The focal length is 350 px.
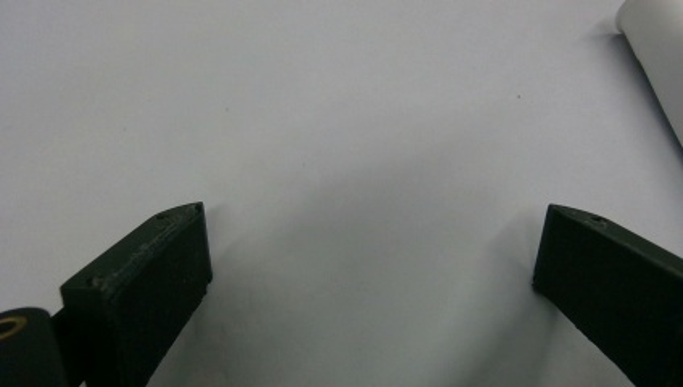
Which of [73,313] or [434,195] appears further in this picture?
[434,195]

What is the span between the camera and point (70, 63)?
140mm

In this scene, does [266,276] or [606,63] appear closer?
[266,276]

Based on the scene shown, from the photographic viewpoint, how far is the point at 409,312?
9.6cm

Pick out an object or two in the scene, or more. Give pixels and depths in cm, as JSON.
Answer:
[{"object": "cylinder", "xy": [656, 55], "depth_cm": 12.0}]

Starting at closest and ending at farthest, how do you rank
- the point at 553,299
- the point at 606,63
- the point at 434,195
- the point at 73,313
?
the point at 73,313, the point at 553,299, the point at 434,195, the point at 606,63

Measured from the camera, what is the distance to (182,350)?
90 millimetres

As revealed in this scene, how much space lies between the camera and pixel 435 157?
11.7 centimetres

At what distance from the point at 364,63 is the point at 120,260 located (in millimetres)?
109

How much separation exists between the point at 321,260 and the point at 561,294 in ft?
0.199

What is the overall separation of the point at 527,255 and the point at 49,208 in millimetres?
149

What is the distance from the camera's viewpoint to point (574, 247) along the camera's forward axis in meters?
0.075

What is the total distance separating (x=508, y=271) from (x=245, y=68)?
11.7 cm

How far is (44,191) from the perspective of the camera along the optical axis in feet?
0.374

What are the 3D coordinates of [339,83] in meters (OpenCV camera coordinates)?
(-0.001, -0.042, 0.132)

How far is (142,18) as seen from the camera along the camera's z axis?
151 mm

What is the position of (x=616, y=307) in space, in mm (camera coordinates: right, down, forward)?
(53, 22, 67)

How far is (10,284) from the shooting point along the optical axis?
101 millimetres
